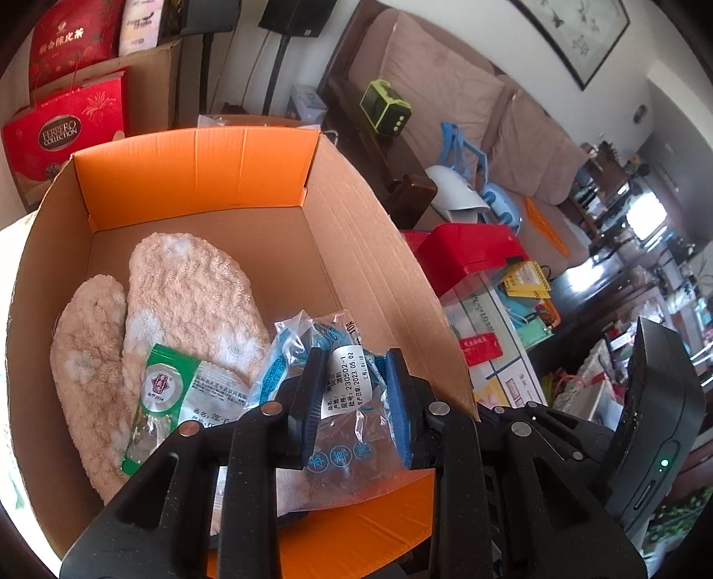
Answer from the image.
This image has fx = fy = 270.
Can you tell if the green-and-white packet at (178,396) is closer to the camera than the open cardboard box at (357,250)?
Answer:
Yes.
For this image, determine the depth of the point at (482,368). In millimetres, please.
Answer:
I'd say 378 mm.
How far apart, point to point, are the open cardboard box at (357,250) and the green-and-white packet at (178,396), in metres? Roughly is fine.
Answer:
About 0.17 m.
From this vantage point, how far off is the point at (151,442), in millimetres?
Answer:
It's roughly 100 mm from the lens.
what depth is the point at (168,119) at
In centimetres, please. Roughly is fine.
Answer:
45 cm or so.
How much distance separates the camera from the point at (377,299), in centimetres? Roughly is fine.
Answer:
Maybe 21 cm.
